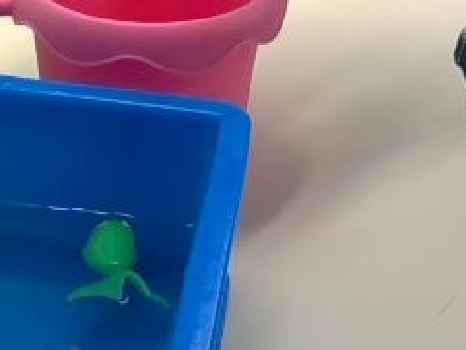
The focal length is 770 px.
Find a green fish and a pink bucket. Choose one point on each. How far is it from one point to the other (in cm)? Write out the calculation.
Green fish: pixel (111, 255), depth ≈ 27.1 cm
Pink bucket: pixel (189, 34), depth ≈ 29.2 cm
Offset in the image plane ≈ 8.5 cm
Depth offset = 29.2 − 27.1 = 2.1 cm
Straight-line distance = √(offset in the image plane² + depth offset²) = √(8.5² + 2.1²) = 8.8 cm
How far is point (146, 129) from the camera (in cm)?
26.6
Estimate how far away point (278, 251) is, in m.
0.312
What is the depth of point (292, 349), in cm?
26.8
